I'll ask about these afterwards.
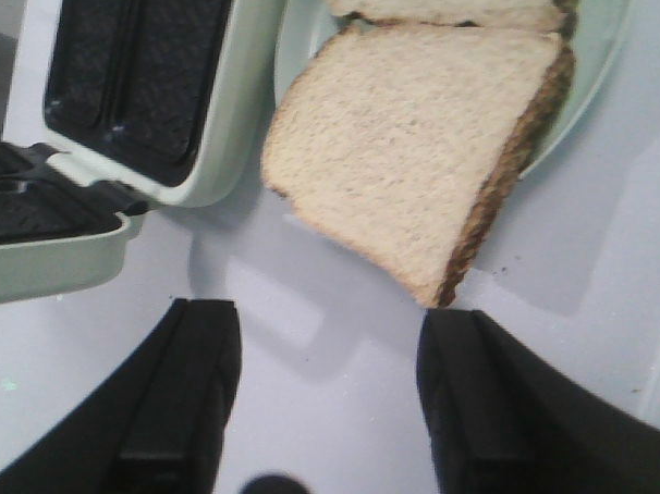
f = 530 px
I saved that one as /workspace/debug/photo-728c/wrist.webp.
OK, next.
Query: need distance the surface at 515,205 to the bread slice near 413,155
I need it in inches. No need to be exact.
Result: 2
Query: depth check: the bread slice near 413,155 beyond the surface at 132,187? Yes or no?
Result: No
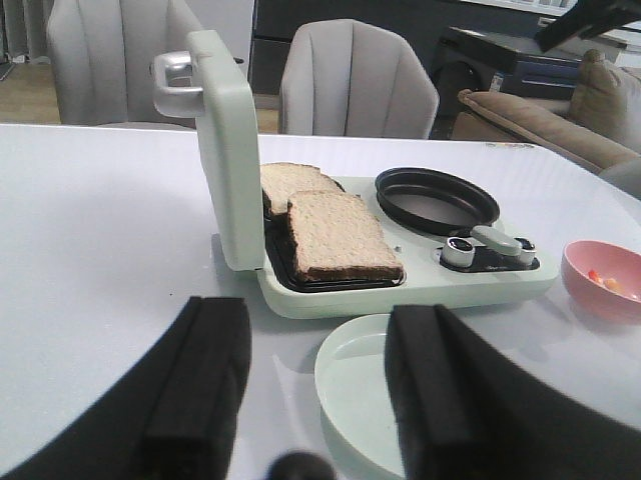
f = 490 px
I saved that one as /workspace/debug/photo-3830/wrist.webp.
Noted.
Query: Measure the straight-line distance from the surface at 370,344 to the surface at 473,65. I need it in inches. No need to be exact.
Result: 80
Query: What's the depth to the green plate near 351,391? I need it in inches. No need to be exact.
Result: 17
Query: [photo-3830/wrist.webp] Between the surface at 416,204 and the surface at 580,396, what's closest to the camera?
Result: surface at 580,396
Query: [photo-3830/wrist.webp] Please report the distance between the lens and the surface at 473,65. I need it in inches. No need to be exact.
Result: 88
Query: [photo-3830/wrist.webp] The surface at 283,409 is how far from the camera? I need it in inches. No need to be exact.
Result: 16
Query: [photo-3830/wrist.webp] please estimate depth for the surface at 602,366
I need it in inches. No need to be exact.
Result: 21
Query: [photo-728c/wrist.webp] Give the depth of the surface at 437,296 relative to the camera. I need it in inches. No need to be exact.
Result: 8
